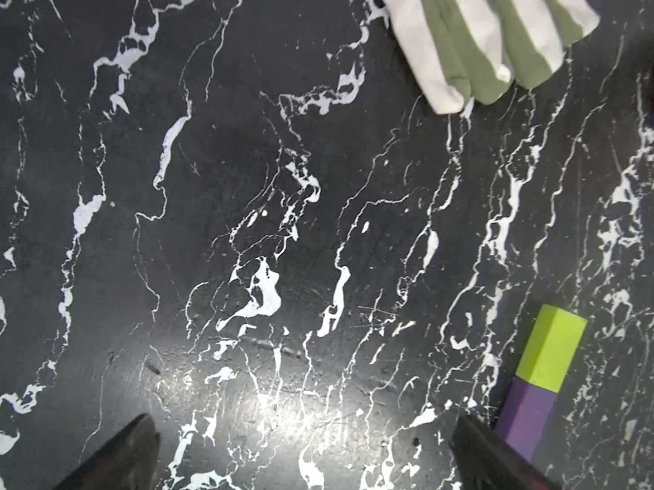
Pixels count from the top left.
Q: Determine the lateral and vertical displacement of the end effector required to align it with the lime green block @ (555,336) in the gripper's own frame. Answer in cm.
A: Shift 19.3 cm right and 6.9 cm down.
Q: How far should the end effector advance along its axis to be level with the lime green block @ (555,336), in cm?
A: Approx. 12.5 cm.
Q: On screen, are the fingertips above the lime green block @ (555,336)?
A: No.
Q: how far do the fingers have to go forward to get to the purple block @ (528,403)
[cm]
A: Approximately 10.4 cm.
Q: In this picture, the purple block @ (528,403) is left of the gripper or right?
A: Going by the photo, right.
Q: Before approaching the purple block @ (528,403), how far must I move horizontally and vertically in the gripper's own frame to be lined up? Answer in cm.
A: Move 17.3 cm right and 11.5 cm down.
